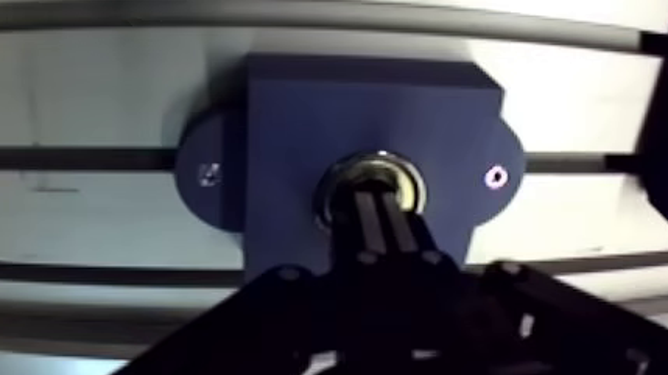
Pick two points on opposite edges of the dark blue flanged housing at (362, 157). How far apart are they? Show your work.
True size ≈ 11.5 cm
Edge pixels: (175, 173), (521, 145)
Size in the image = √((521 - 175)² + (173 - 145)²) = 347 px
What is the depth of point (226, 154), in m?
0.185
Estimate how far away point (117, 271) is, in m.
0.224
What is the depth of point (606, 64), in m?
0.187
